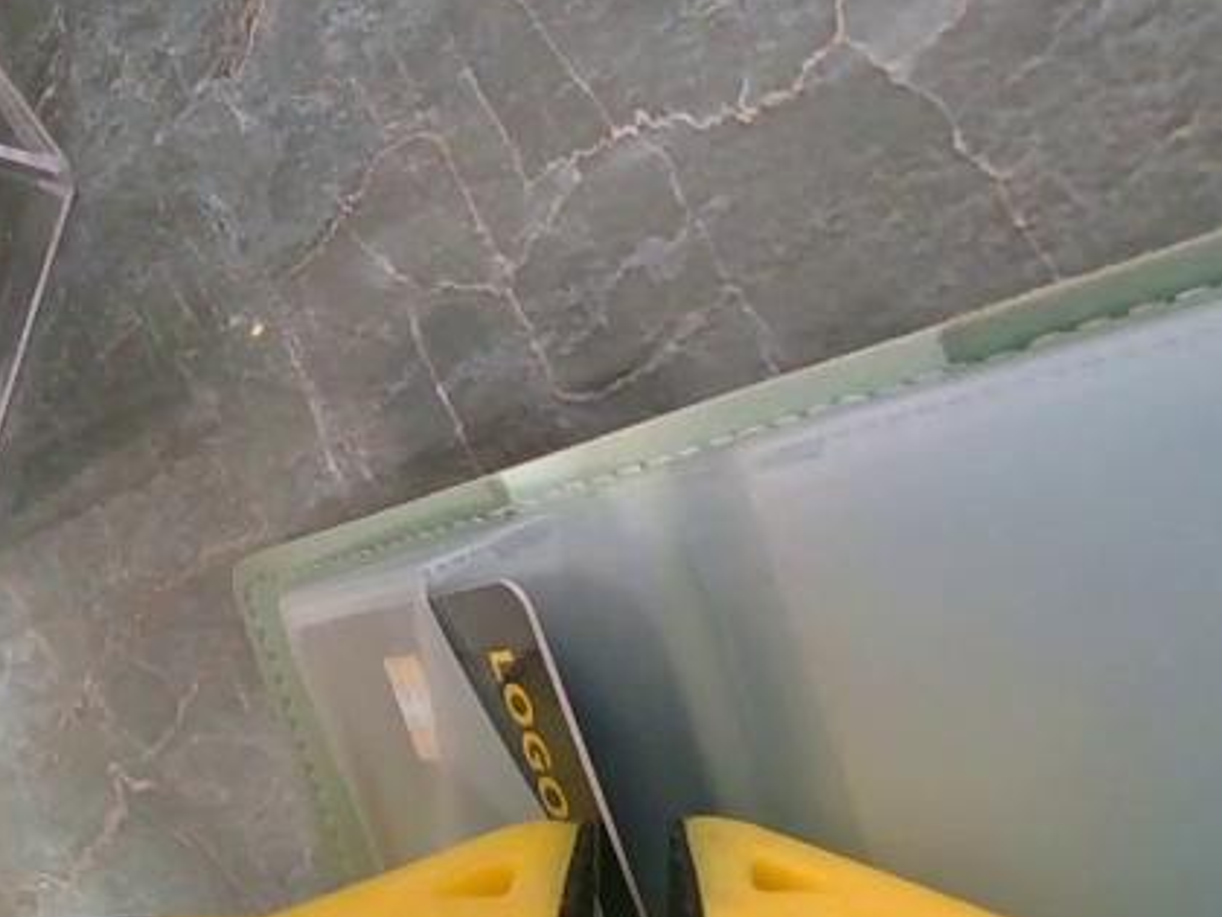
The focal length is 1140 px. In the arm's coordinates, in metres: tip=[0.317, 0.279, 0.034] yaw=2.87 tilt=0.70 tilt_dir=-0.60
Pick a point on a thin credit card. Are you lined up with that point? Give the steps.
Thin credit card: at (490, 624)
Spot straight below the gripper: (749, 782)
Gap right in the picture ≈ -0.022 m
Gap up in the picture ≈ 0.015 m
Picture right, in the arm's axes = (cos(yaw), sin(yaw)) = (cos(2.87), sin(2.87)) = (-0.963, 0.268)
Picture up, in the arm's axes = (-sin(yaw), cos(yaw)) = (-0.268, -0.963)
Move = gap right * picture right + gap up * picture up = -0.022 * (-0.963, 0.268) + 0.015 * (-0.268, -0.963) = (0.017, -0.020) m
Goal = tip + move = (0.317, 0.279) + (0.017, -0.020) = (0.334, 0.259) m
Length of the move = sqrt(0.017^2 + (-0.020)^2) = 0.026 m
Lined up (within 0.02 m)? 0.026 >= 0.02, so no
